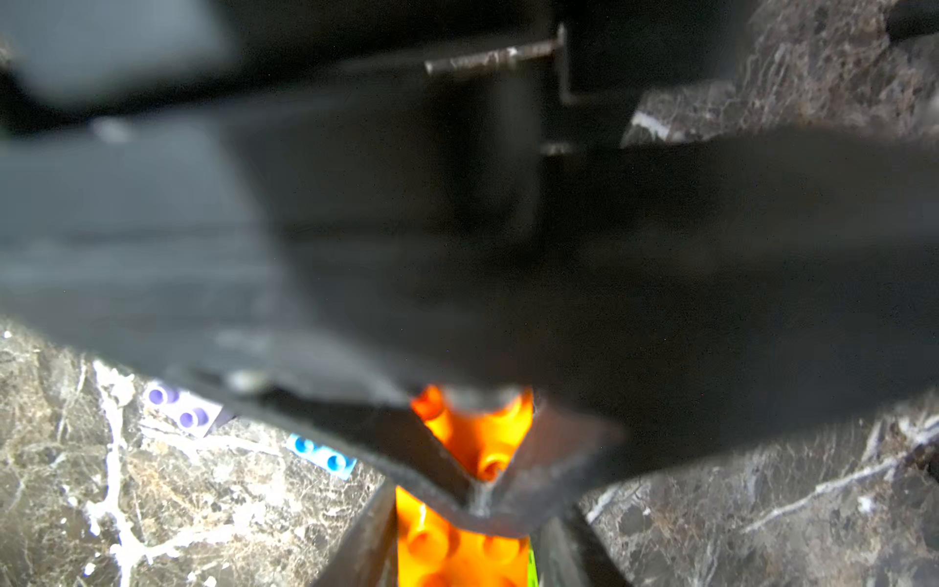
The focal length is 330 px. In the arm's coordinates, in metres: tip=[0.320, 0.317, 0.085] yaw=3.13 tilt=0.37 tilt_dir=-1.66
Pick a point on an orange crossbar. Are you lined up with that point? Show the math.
Orange crossbar: pixel (458, 554)
Where the gripper would land: (467, 489)
Offset right in the picture ~ -0.003 m
Offset up in the picture ~ -0.004 m
Picture right, in the arm's axes = (cos(yaw), sin(yaw)) = (cos(3.13), sin(3.13)) = (-1.000, 0.012)
Picture up, in the arm's axes = (-sin(yaw), cos(yaw)) = (-0.012, -1.000)
Move = offset right * picture right + offset up * picture up = -0.003 * (-1.000, 0.012) + (-0.004) * (-0.012, -1.000) = (0.003, 0.004) m
New position = tip + move = (0.320, 0.317) + (0.003, 0.004) = (0.323, 0.321) m
Distance to move = sqrt(0.003**2 + 0.004**2) = 0.005 m
Lined up (within 0.02 m)? 0.005 < 0.02, so yes
